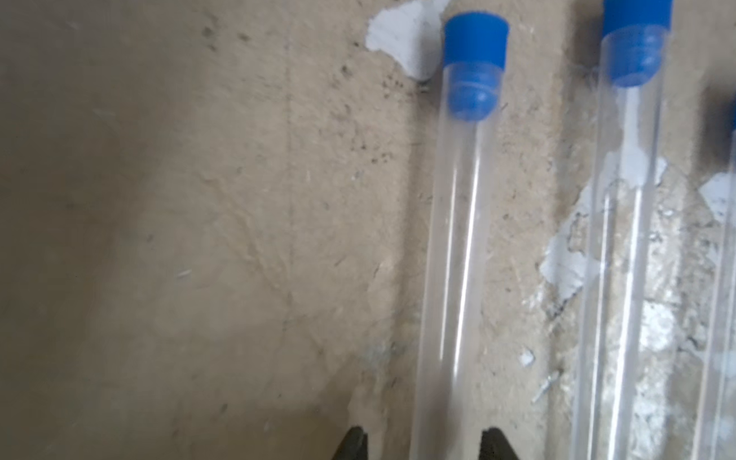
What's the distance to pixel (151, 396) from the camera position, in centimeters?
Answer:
11.3 centimeters
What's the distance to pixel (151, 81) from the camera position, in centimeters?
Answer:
11.0 centimeters
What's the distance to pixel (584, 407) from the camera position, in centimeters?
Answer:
10.0 centimeters
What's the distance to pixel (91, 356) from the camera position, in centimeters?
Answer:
11.4 centimeters
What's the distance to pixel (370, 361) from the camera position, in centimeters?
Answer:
10.6 centimeters
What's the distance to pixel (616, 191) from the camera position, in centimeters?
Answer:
9.7 centimeters
